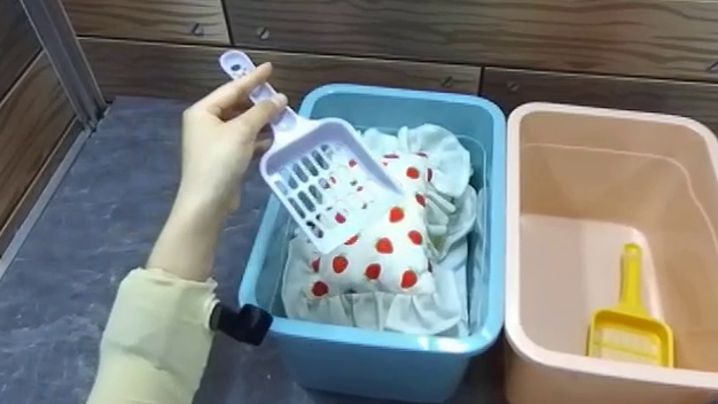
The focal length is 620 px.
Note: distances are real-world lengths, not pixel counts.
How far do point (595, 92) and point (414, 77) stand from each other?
25.7 cm

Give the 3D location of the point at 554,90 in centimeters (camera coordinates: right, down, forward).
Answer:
(27.8, -15.9, 86.4)

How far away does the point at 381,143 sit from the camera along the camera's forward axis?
2.403 ft

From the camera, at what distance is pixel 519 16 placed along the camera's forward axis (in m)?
0.78

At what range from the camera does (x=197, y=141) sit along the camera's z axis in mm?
482

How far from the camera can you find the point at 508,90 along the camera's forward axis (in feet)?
2.86

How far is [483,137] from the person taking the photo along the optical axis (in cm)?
71.4

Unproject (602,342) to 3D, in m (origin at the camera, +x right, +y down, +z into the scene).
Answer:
(0.273, 0.157, 0.687)

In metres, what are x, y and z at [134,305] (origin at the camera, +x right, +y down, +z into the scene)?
(-0.155, 0.071, 0.447)

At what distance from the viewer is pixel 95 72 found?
96.3 centimetres

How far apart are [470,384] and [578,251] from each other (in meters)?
0.23

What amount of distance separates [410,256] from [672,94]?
49.1 centimetres

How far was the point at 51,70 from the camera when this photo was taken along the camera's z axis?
915mm

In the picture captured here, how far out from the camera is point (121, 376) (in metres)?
0.44

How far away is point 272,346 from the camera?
701 millimetres
